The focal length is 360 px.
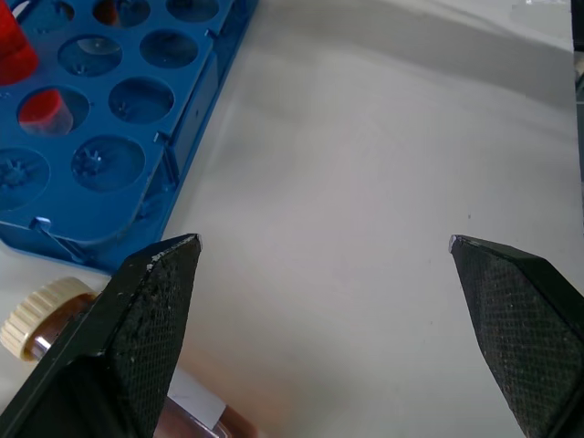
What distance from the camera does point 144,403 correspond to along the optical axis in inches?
2.56

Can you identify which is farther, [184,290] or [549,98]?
[549,98]

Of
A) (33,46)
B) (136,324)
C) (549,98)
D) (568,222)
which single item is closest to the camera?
(136,324)

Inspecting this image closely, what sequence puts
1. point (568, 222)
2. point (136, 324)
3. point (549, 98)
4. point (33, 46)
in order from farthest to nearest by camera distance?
point (549, 98), point (568, 222), point (33, 46), point (136, 324)

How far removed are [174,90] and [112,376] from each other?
14.4 cm

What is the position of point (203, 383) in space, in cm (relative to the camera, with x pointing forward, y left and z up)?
(15.5, 3.9, -7.1)

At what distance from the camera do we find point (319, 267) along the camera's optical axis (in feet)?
0.613

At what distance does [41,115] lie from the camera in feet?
0.551

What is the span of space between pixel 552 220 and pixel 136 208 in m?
0.240

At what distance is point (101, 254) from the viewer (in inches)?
6.57

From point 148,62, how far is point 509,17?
31.1cm

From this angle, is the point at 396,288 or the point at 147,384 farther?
the point at 396,288

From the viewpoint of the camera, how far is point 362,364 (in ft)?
0.555

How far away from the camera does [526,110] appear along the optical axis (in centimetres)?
26.3

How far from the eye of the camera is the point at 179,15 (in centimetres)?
20.0

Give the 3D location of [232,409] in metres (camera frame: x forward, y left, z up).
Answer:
(0.139, 0.023, -0.074)

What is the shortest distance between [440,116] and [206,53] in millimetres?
160

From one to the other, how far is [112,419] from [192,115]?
5.96 inches

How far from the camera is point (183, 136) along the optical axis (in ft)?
0.586

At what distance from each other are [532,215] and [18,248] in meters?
0.281

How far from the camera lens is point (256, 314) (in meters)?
0.172

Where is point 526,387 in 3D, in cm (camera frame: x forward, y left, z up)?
(6.9, -4.6, -3.3)
